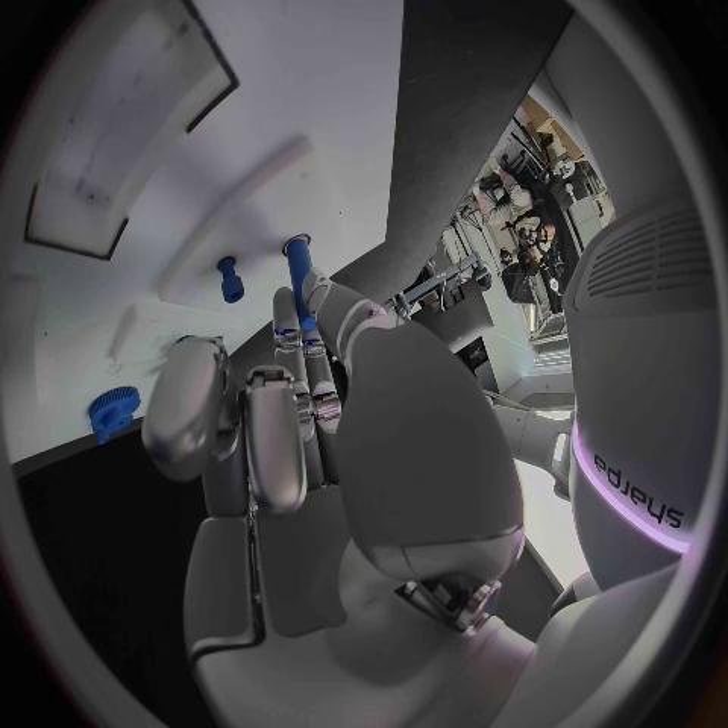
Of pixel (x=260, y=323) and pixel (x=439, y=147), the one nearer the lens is pixel (x=439, y=147).
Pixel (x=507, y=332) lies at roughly 258.6 centimetres from the camera.
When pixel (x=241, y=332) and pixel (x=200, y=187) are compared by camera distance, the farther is pixel (x=241, y=332).
